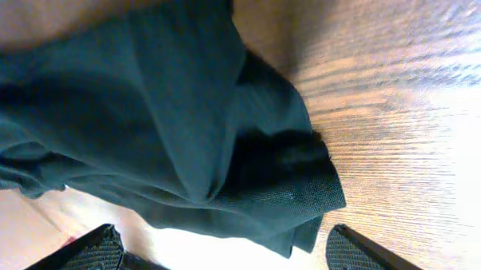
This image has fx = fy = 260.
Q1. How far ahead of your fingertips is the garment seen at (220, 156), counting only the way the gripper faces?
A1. Looks like 4.9 centimetres.

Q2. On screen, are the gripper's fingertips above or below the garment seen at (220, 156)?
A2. The gripper's fingertips appear below the garment seen at (220, 156) in the picture.

